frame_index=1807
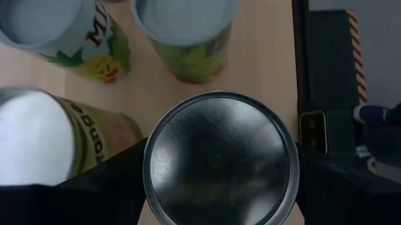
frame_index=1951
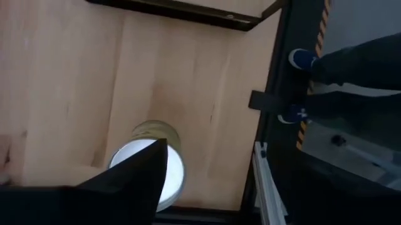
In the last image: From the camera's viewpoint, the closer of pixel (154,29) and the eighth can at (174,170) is the eighth can at (174,170).
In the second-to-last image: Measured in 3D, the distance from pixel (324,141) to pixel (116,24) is 8 in.
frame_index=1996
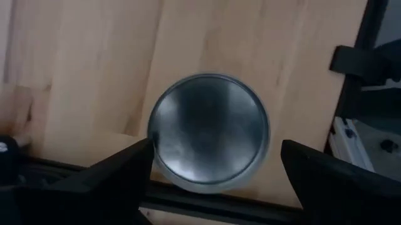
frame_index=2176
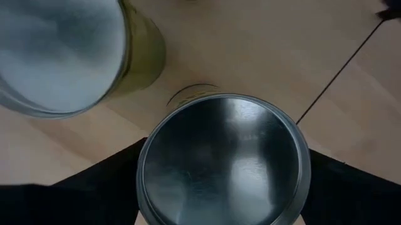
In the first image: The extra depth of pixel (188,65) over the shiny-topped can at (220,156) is 2 in.
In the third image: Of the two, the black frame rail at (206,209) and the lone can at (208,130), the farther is the black frame rail.
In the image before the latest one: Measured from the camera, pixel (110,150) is 8 in away.
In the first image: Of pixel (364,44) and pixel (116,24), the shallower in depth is pixel (116,24).
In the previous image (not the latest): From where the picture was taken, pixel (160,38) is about 8 in away.
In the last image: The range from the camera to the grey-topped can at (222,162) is 3 in.
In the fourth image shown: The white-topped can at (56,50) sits 3 in from the camera.
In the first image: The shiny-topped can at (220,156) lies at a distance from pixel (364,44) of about 53 in.
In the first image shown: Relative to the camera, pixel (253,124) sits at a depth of 4 in.
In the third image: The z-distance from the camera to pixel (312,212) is 3 in.
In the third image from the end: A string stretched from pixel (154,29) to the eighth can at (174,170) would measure 7 in.
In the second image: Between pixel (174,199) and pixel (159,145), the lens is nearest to pixel (159,145).
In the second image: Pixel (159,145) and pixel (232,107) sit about 8 in from each other.
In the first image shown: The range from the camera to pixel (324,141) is 7 in.
